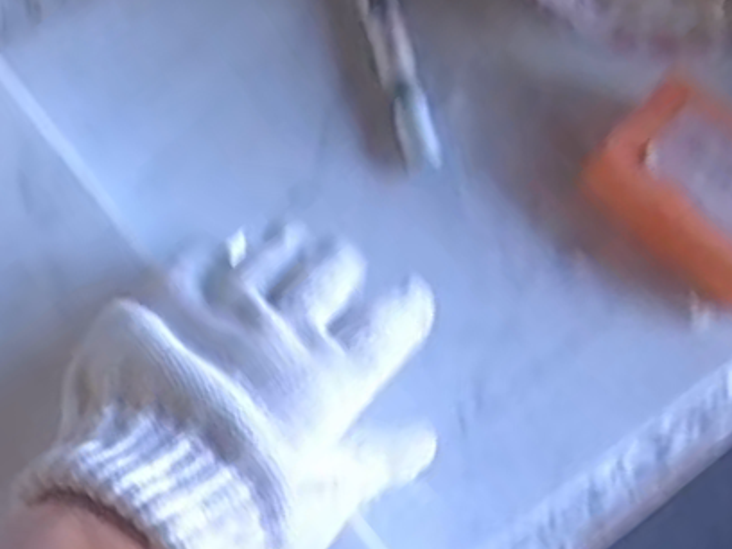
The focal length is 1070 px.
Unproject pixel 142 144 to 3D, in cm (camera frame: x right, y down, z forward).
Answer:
(-10.2, -5.8, 47.2)

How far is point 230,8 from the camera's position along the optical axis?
1.636 feet

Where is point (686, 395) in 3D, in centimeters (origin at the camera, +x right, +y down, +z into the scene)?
(13.5, 5.3, 48.4)

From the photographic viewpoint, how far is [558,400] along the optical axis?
0.469 m

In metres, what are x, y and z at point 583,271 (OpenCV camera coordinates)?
(0.091, 0.000, 0.478)

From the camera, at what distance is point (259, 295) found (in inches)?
13.71

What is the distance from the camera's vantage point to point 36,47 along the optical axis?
48.6cm

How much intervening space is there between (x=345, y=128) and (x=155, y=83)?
0.294ft

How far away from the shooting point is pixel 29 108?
1.346ft

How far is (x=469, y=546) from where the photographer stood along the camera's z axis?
17.39 inches

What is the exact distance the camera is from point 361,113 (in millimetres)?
486

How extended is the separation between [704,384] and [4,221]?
11.98 inches

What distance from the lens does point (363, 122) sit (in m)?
0.486

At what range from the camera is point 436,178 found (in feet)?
1.562

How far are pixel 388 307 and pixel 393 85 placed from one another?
0.152 meters
